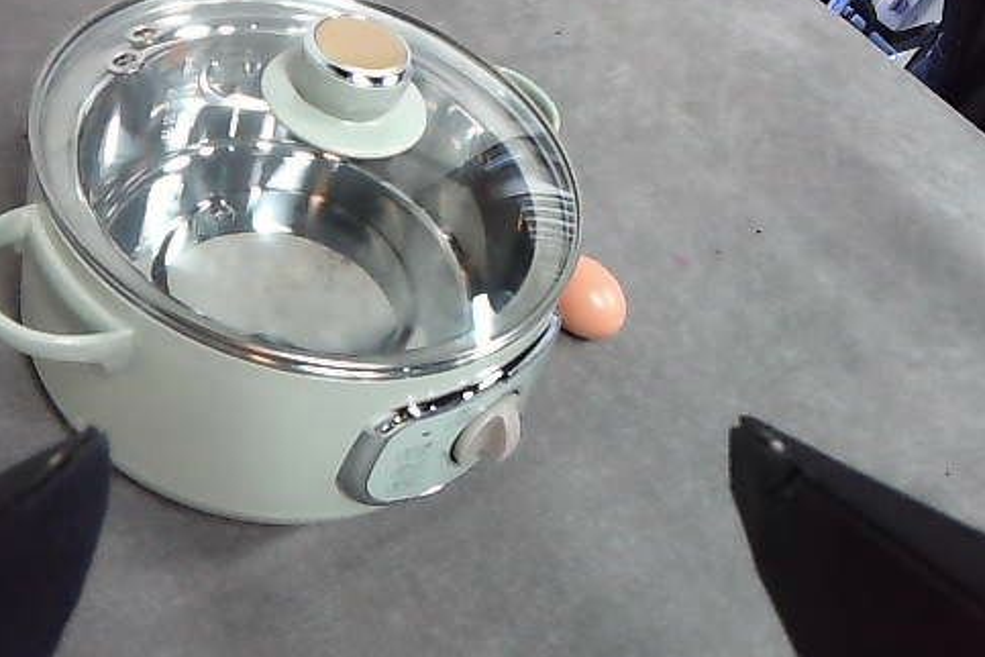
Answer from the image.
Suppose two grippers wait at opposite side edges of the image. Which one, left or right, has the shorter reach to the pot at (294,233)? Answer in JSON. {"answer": "left"}
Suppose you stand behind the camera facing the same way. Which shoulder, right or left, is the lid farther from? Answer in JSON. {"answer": "right"}
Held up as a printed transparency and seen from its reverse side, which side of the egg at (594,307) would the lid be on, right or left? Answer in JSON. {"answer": "right"}
